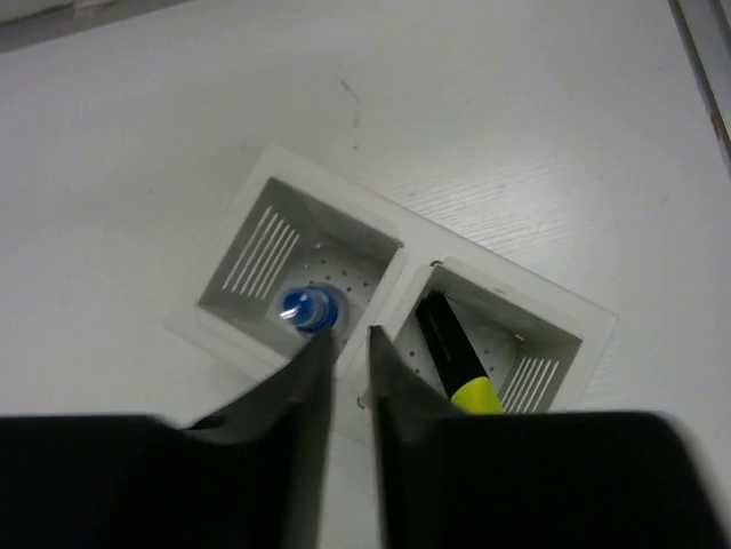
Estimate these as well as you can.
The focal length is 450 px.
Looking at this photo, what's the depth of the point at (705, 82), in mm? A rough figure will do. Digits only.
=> 343
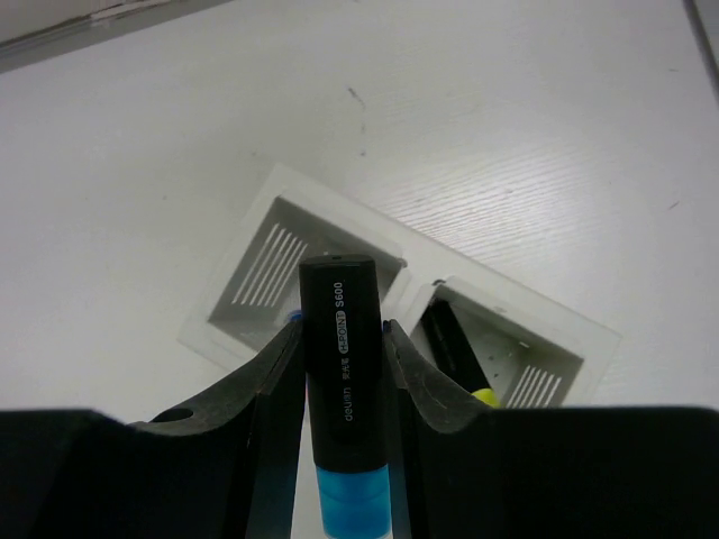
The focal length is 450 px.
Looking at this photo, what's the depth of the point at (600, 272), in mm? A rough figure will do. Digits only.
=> 324
